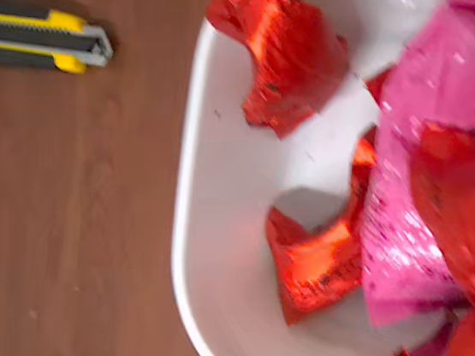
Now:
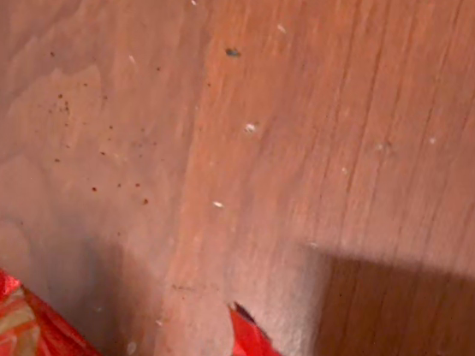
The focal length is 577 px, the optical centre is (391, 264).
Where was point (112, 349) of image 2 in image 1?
out of view
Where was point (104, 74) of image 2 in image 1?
out of view
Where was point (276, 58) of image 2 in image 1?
out of view
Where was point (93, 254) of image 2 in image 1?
out of view
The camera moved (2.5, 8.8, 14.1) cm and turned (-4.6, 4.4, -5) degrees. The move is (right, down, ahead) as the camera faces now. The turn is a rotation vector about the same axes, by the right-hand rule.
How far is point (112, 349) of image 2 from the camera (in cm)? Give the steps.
Same point in image 1: out of view, so can't triangulate
Depth ≈ 14.4 cm
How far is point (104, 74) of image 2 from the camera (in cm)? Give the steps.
Same point in image 1: out of view, so can't triangulate
Depth ≈ 13.4 cm
